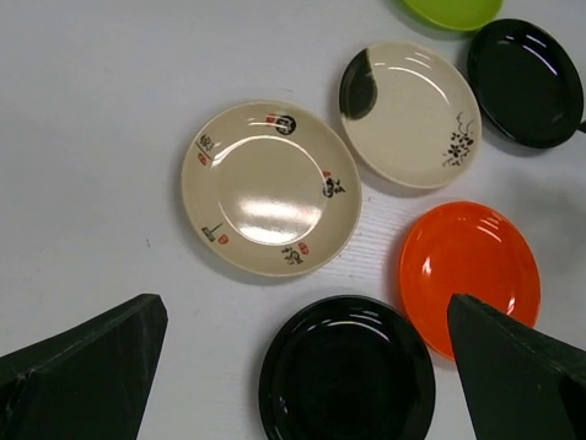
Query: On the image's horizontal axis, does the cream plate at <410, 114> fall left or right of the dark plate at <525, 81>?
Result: Left.
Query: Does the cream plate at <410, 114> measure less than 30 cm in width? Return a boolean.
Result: True
